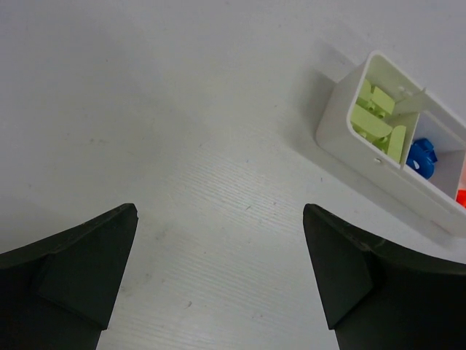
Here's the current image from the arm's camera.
**Question:** Is the tray at pixel (x=349, y=146) at a distance of less than 240 mm from the tips of the gripper fingers? (yes/no)
**Answer:** yes

